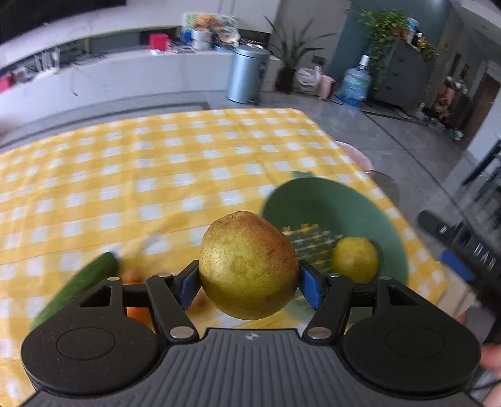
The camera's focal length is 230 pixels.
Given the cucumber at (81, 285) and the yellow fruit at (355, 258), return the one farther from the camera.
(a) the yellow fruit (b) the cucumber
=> a
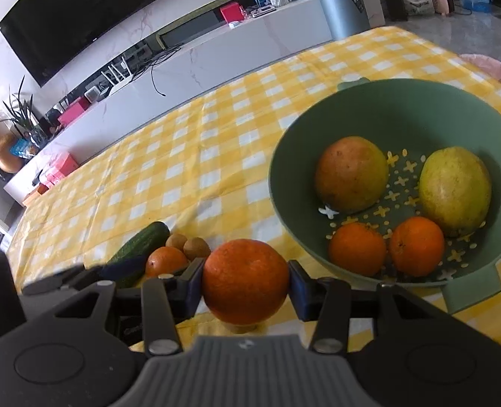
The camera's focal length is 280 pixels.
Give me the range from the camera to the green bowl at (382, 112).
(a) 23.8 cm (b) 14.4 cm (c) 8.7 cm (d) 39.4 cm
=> a
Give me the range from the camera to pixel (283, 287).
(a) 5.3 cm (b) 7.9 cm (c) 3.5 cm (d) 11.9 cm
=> d
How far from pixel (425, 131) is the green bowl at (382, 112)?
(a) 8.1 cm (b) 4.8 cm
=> b
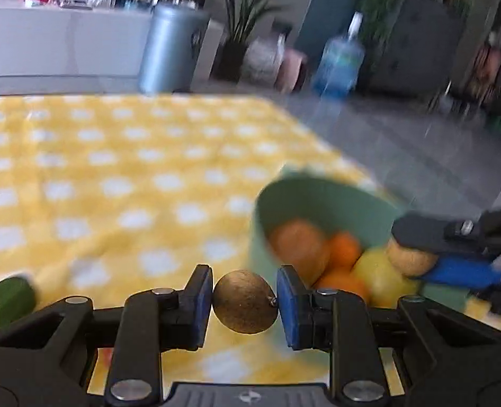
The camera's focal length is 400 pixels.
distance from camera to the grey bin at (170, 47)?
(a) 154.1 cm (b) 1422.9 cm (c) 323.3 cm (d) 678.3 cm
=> a
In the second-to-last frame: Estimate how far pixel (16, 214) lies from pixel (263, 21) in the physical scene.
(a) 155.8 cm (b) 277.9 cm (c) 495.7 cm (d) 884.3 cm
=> b
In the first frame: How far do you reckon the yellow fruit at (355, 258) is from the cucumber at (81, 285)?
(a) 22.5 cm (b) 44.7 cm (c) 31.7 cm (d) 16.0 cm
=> c
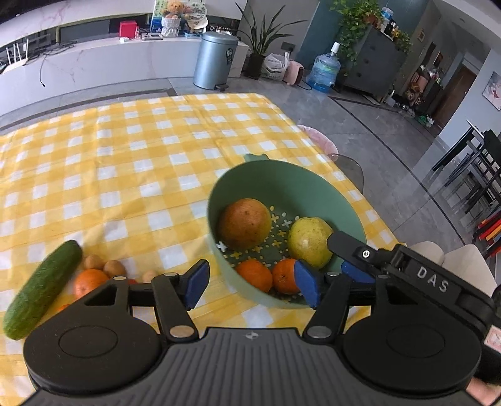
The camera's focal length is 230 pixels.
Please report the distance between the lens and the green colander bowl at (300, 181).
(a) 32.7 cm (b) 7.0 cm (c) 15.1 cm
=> a
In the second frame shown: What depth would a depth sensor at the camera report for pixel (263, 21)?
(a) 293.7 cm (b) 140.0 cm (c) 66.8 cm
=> b
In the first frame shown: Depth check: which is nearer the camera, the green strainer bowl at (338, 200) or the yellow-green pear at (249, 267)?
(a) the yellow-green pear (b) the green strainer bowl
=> a
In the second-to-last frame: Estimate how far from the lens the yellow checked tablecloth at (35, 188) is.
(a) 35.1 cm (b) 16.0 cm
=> a
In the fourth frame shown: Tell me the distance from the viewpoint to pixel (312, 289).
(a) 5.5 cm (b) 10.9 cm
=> b
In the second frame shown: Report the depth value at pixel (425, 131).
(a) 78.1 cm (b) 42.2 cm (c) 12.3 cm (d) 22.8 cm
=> d
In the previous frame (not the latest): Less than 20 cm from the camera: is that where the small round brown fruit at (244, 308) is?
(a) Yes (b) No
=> a
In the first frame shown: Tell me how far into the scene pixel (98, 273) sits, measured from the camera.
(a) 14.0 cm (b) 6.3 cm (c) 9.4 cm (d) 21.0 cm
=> d
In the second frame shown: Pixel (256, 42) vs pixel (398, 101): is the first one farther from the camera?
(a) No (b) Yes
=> b
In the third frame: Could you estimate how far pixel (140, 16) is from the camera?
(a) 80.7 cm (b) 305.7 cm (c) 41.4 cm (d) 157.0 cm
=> d
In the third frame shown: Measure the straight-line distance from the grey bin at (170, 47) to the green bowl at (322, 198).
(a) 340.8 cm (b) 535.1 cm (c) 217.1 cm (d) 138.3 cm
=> d
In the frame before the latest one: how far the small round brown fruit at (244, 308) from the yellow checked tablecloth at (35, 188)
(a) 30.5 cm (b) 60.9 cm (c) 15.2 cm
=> a
